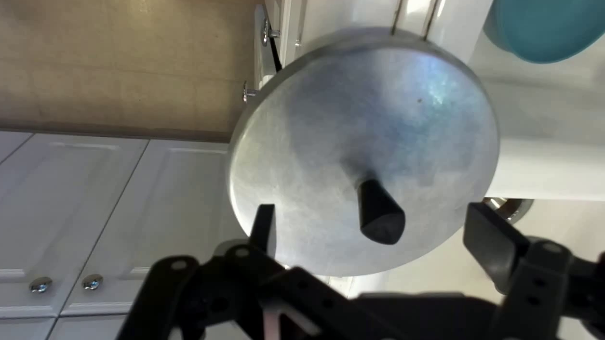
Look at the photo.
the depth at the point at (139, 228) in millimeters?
736 mm

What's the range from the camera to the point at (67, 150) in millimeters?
958 mm

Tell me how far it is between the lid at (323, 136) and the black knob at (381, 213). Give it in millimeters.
46 mm

